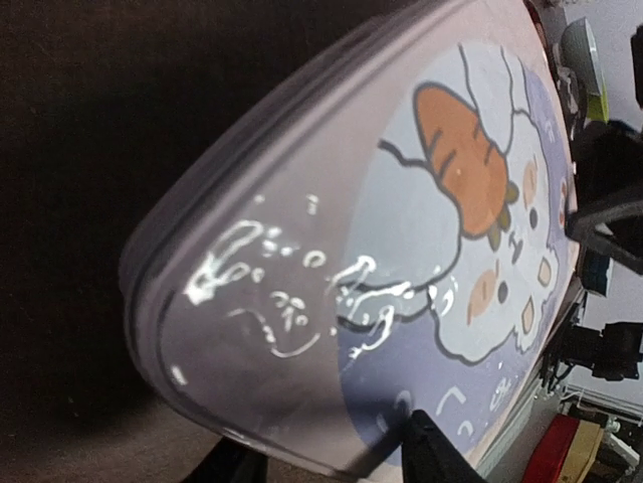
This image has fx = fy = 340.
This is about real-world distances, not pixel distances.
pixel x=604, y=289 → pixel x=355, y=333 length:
58.2 centimetres
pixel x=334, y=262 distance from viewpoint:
6.6 centimetres
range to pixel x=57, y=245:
7.7 centimetres
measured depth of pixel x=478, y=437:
12.8 centimetres
